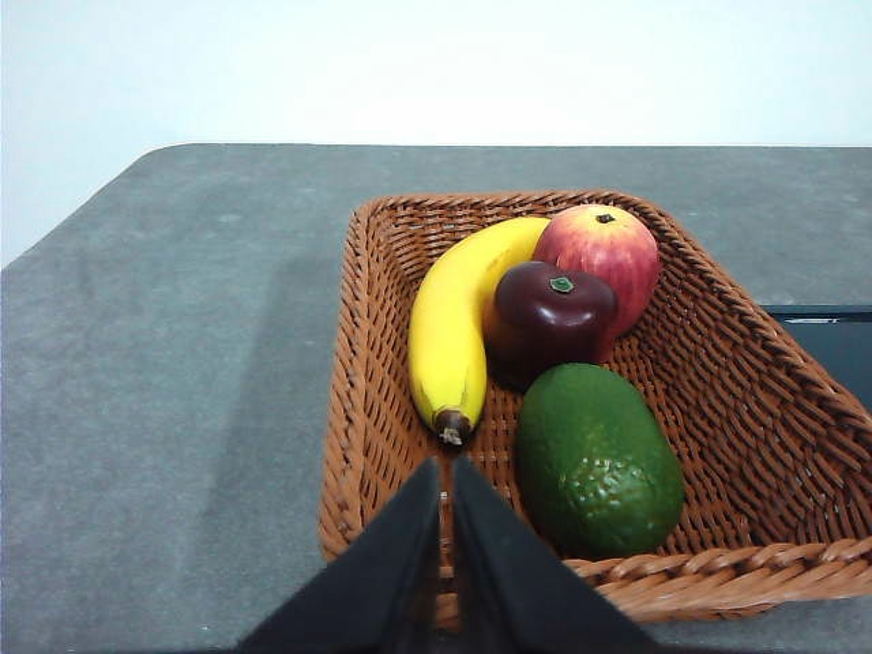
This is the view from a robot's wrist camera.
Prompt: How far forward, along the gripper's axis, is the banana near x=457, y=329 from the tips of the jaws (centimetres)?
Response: The banana near x=457, y=329 is 16.4 cm ahead.

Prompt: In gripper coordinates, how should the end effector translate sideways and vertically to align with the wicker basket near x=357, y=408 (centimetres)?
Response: To center the wicker basket near x=357, y=408 on the tool axis, the gripper moves 3.3 cm left and 3.4 cm down.

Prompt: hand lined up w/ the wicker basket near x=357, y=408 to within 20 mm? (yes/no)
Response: No

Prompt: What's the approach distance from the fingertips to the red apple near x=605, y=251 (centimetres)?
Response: Approximately 20.5 cm.

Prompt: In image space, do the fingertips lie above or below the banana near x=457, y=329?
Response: In the image, the fingertips are below the banana near x=457, y=329.

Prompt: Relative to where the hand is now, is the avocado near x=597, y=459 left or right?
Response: Should be right.

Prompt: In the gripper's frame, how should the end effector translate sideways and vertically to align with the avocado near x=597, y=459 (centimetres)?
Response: The alignment correction needed for the avocado near x=597, y=459 in the gripper's own frame is 5.1 cm right and 4.7 cm down.

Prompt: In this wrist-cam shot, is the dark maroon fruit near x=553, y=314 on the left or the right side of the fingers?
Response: Right, no doubt.

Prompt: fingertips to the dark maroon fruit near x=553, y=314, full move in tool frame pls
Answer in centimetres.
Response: Shift 4.7 cm right, 2.0 cm down and 15.6 cm forward.

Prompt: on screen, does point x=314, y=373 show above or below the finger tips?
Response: In the 2D image, point x=314, y=373 is above the finger tips.

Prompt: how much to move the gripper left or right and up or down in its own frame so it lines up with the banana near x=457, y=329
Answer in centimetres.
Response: In the gripper frame, pointing the fingers straight at the banana near x=457, y=329 calls for a shift of 0.4 cm right and 3.0 cm down.

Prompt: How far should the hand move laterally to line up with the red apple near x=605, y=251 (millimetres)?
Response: 80 mm right, more or less.

